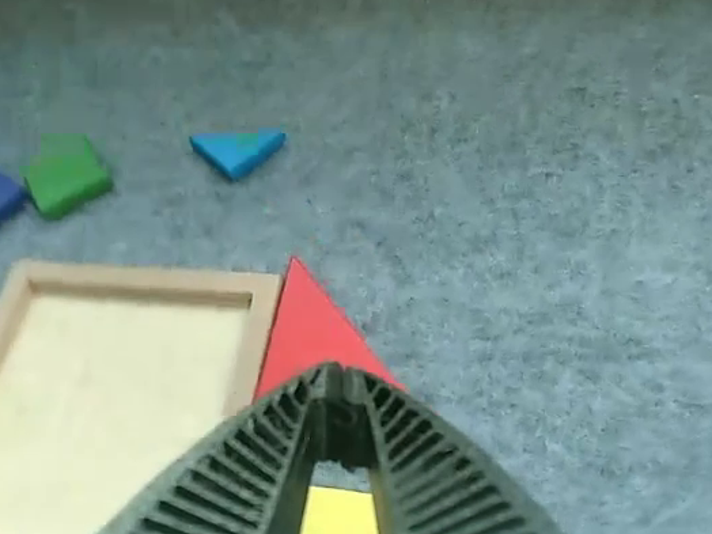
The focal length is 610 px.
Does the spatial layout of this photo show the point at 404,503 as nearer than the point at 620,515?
Yes

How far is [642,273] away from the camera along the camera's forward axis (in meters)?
0.248

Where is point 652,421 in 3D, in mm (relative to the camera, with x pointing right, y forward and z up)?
(108, 219, -56)

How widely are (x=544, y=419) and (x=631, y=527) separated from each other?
0.044 metres

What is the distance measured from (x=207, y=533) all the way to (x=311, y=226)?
20.5 cm

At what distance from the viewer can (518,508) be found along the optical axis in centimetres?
8.5

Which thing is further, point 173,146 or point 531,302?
point 173,146

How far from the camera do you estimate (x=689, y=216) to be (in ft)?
0.845

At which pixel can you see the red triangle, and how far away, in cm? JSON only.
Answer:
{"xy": [307, 330], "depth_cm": 24.4}

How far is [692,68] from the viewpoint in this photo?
0.977ft

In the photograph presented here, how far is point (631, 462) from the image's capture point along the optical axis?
0.701 ft

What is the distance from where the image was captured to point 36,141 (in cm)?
32.8

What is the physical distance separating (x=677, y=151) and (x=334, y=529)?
219 millimetres

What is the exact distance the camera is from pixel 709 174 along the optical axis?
0.267m

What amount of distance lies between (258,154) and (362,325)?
0.338 feet

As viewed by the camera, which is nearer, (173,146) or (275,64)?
(173,146)

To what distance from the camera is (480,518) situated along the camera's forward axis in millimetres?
86

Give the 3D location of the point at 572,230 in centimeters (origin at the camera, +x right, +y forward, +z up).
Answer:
(9.4, 26.1, 1.6)
